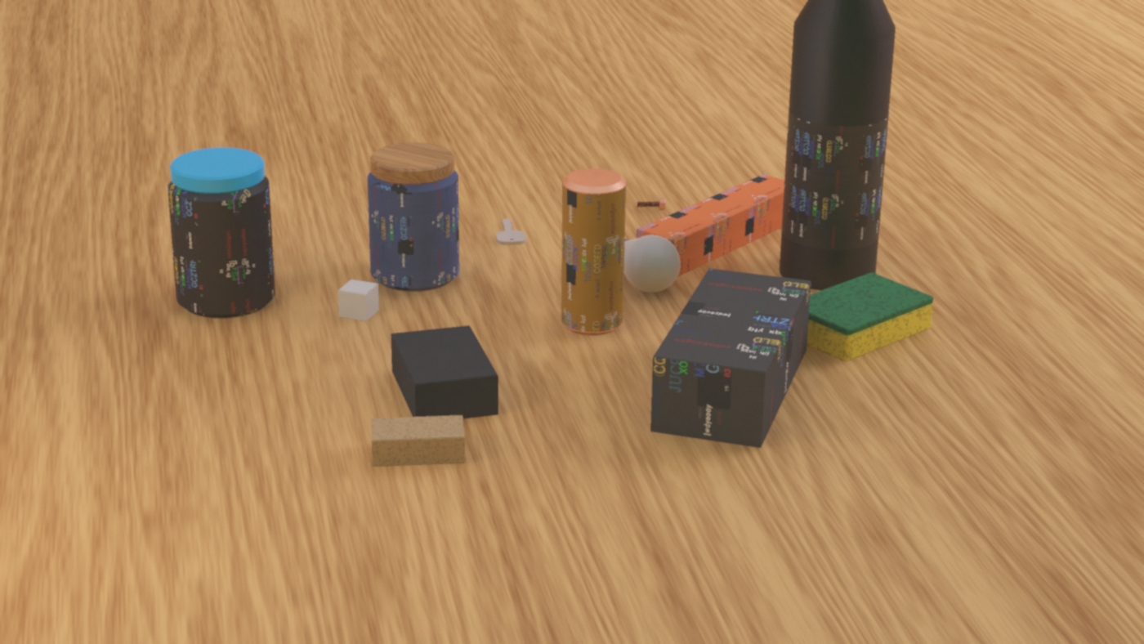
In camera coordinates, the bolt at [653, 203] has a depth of 193 centimeters.
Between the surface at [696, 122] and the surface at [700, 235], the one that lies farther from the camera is the surface at [696, 122].
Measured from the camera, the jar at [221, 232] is 165 centimeters away.
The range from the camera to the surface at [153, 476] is 143 centimeters.
